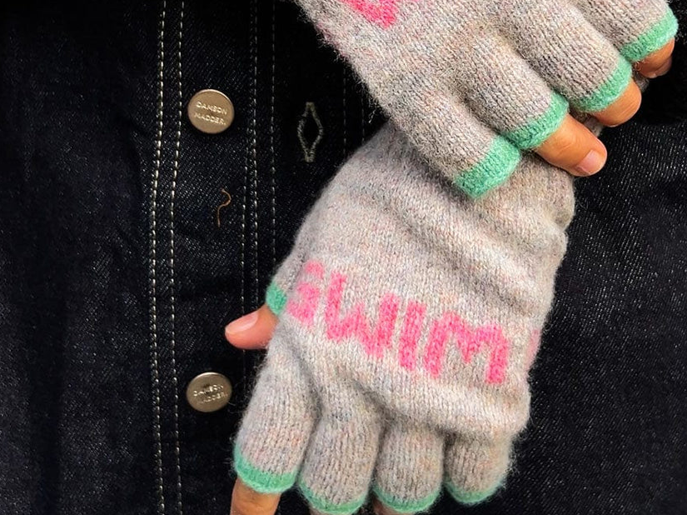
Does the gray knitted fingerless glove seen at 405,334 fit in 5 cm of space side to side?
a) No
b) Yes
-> a
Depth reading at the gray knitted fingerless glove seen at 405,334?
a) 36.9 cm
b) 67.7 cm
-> a
